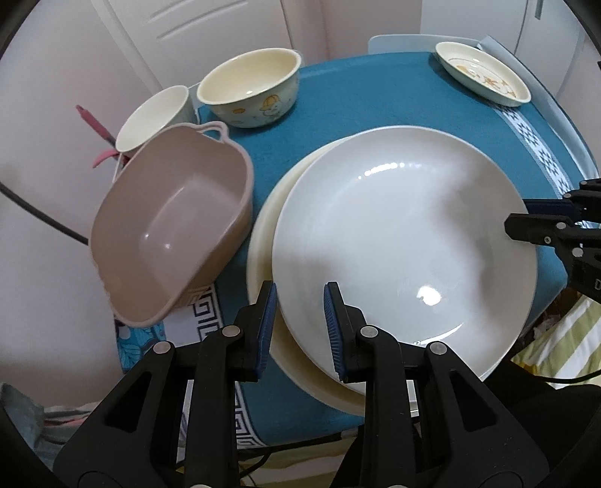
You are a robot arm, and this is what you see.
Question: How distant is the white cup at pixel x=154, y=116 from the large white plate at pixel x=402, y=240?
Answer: 347 millimeters

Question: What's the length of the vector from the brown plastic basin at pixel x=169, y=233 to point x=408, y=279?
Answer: 243 millimeters

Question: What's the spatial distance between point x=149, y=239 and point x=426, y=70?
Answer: 507 millimeters

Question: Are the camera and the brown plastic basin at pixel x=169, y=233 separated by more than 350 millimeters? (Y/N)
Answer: N

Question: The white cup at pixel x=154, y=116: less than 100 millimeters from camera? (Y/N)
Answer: N

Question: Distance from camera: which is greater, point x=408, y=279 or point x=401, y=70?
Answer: point x=401, y=70

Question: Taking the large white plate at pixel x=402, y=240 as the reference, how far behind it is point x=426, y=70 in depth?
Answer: 124 millimeters

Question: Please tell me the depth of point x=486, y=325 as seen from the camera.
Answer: 123 millimeters

